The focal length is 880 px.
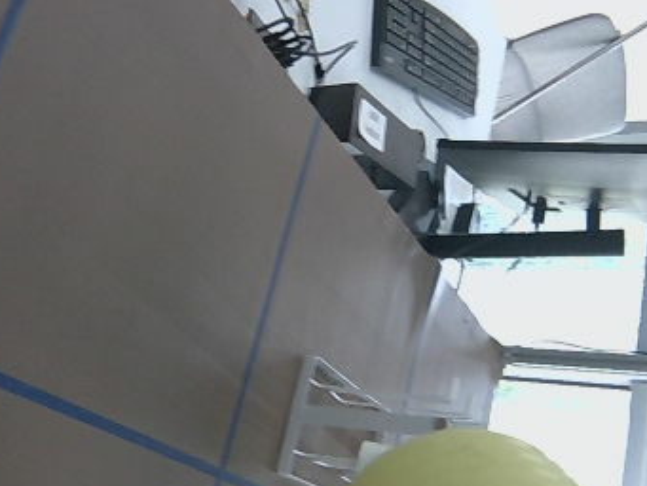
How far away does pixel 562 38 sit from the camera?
7.698ft

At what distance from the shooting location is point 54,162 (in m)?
0.621

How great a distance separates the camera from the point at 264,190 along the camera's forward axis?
87.2 cm

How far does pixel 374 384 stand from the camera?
1.116 m

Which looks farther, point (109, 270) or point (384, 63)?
point (384, 63)

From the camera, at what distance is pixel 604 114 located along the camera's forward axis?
2.555m

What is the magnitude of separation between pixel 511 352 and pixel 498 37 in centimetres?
68.8

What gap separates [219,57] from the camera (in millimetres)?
799

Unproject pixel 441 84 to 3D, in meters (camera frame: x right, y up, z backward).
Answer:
(0.198, 0.268, -1.520)

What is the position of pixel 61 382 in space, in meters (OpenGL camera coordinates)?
(-0.190, -0.101, -0.627)

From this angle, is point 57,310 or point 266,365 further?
point 266,365

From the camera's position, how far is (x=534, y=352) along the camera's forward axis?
1555 mm

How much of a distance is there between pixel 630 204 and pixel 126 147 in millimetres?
883

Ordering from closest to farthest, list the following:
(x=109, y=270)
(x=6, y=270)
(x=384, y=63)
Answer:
(x=6, y=270) < (x=109, y=270) < (x=384, y=63)

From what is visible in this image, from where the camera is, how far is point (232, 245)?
0.821 metres

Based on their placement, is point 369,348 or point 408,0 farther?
point 408,0

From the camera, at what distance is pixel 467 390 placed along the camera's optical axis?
1439 millimetres

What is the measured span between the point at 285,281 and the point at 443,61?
750 mm

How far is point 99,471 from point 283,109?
414 mm

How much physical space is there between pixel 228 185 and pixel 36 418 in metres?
0.298

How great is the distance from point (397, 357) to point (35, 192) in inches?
26.43

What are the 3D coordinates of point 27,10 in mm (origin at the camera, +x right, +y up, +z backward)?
(-202, 158, -598)

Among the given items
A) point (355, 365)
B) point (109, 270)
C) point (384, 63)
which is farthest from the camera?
point (384, 63)
